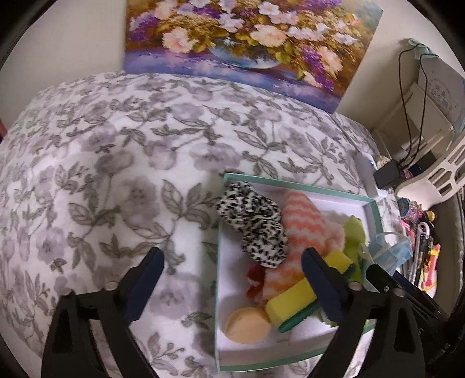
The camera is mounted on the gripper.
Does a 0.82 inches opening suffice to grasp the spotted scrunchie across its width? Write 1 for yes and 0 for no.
0

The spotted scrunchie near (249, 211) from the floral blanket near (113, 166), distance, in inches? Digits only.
8.2

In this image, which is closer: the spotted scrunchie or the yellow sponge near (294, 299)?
yellow sponge

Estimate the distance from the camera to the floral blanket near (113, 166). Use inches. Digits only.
8.8

